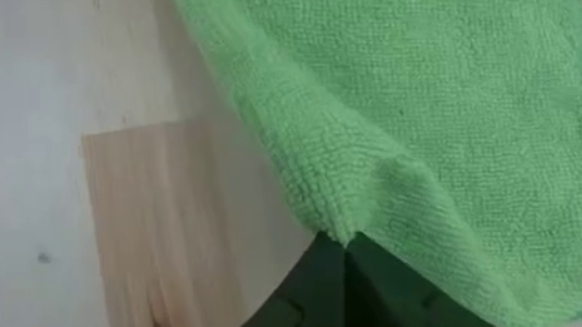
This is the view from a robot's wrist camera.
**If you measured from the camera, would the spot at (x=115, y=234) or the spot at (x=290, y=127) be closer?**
The spot at (x=290, y=127)

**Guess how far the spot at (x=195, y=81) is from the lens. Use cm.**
~15.1 cm

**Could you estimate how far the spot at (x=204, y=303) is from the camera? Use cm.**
~14.2 cm

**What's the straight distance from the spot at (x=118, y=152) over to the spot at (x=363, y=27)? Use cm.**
~8.6 cm

